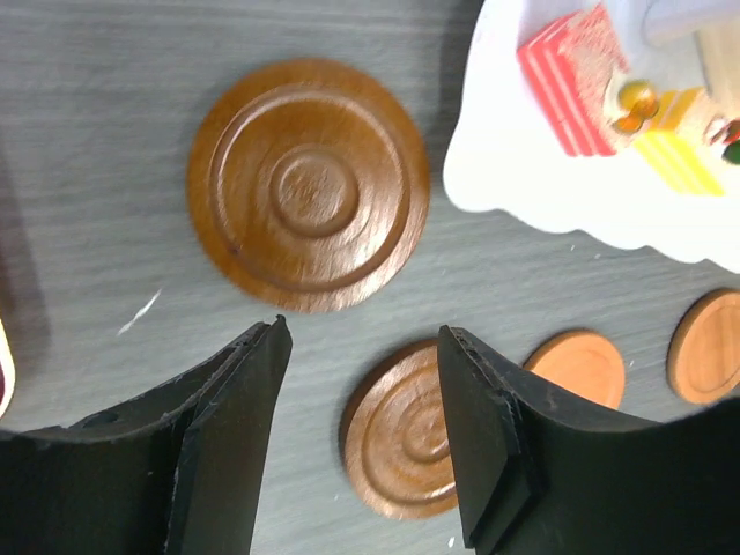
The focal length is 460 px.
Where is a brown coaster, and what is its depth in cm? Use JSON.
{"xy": [309, 168], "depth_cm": 19.6}
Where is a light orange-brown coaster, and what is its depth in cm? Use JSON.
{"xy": [705, 346], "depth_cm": 32.8}
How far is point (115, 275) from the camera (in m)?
0.187
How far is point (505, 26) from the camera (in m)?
0.207
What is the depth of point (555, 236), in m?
0.263
